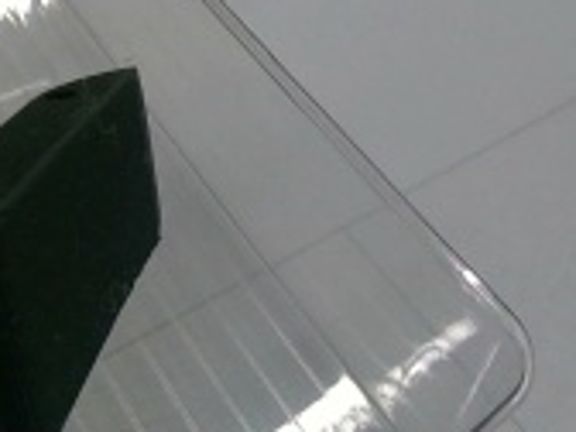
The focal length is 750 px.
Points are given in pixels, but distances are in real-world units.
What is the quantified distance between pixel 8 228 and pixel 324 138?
0.082m

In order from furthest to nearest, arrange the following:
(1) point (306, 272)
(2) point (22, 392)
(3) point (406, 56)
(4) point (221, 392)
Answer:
(3) point (406, 56) → (1) point (306, 272) → (4) point (221, 392) → (2) point (22, 392)

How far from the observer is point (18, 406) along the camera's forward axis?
0.257ft

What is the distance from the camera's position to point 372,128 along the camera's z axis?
247 millimetres

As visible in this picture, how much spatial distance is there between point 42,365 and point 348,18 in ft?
0.739

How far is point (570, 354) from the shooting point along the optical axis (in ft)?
0.651

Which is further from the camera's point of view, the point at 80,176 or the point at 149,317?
the point at 149,317

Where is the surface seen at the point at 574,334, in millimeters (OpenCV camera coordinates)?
(81, 34, 202)

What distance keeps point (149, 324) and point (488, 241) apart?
99 millimetres

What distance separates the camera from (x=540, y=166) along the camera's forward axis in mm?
240

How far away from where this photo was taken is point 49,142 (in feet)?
0.272

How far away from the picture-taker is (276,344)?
0.647 ft

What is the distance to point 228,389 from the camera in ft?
0.623

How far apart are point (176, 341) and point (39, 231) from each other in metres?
0.122

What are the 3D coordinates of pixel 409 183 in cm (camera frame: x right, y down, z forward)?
(3.9, -1.0, 23.3)

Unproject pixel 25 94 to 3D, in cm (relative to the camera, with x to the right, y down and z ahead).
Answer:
(-8.0, -3.9, 24.7)

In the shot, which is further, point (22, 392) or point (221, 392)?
point (221, 392)

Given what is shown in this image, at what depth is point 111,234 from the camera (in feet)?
0.306

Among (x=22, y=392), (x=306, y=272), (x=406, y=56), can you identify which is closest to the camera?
(x=22, y=392)

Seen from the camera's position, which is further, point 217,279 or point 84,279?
point 217,279

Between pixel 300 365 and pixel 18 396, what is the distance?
12.1cm

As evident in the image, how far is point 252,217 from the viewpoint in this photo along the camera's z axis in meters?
0.222
